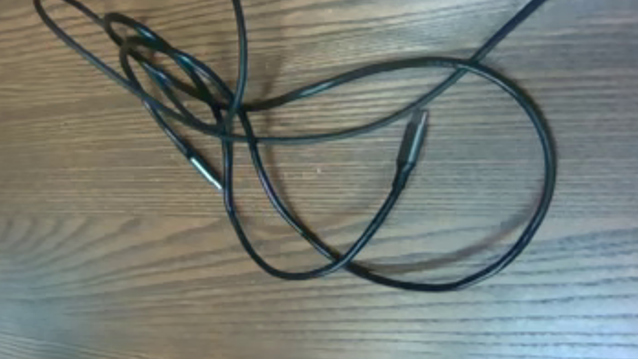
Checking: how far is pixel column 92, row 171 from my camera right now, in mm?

428 mm

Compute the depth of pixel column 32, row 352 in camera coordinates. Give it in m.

0.519 m

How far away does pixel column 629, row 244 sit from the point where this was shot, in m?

0.320 m

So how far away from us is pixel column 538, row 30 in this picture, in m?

0.305 m

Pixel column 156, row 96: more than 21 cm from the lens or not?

Yes

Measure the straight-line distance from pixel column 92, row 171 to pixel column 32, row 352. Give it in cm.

21.7 cm

